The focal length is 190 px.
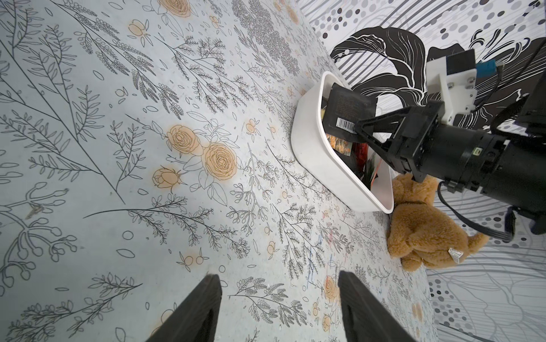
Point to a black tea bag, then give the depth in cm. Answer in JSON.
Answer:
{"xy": [345, 109], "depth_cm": 30.8}

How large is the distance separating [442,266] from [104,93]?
0.642 meters

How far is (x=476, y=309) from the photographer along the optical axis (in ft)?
1.883

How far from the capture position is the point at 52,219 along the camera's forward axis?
0.378 ft

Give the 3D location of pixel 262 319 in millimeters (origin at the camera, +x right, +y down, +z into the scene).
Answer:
(-13, 136, 190)

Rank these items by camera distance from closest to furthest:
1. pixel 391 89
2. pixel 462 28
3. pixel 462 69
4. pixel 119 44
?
pixel 119 44 < pixel 462 69 < pixel 462 28 < pixel 391 89

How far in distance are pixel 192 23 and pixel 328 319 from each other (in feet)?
1.276

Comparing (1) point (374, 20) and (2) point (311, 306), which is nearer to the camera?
(2) point (311, 306)

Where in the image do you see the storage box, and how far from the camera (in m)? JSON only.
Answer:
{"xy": [312, 154], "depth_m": 0.270}

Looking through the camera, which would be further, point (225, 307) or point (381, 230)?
point (381, 230)

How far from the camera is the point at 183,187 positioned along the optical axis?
0.173 meters

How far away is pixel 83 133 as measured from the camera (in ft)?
0.445

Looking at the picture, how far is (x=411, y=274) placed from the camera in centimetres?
52.0

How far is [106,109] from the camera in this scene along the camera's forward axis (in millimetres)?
149

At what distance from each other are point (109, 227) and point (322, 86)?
0.277 m

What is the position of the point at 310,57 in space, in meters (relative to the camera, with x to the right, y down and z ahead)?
(0.082, -0.249, 0.446)

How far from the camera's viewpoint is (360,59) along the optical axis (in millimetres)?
536

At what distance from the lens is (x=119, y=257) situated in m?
0.131

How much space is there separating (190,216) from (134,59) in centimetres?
14.2
